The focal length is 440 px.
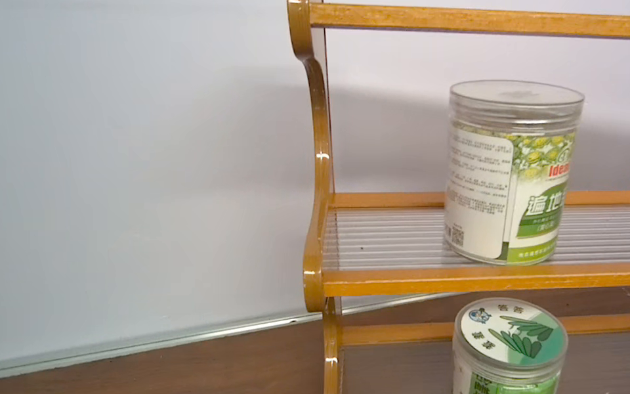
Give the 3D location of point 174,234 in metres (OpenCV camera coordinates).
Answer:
(-0.134, 0.039, 0.498)

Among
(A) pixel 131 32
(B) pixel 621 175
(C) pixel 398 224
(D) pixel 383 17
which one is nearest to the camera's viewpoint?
(D) pixel 383 17

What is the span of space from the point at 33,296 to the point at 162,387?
0.513 ft

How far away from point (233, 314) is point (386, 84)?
296 mm

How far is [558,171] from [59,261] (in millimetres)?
462

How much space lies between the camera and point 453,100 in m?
0.270

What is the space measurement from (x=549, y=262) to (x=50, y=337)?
1.626ft

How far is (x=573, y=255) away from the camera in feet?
0.909

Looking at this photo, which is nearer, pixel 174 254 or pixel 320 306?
pixel 320 306

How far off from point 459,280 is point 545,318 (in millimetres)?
102

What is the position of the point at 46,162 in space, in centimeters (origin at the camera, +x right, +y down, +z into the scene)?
(-22.4, -2.3, 46.5)

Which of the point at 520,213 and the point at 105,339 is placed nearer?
the point at 520,213

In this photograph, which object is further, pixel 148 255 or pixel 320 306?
pixel 148 255

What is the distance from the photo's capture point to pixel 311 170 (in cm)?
49.1

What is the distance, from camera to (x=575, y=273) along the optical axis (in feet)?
0.807

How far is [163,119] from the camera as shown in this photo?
46.2 centimetres

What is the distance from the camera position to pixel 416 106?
0.476 metres

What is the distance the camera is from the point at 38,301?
1.658ft

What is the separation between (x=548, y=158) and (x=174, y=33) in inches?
13.20

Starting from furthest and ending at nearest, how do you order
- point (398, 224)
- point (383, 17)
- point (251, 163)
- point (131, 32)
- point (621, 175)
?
point (621, 175)
point (251, 163)
point (131, 32)
point (398, 224)
point (383, 17)

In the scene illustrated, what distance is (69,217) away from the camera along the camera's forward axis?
483mm

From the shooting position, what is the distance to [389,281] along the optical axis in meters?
0.260

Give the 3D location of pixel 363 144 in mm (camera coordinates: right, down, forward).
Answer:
(56, -50, 484)
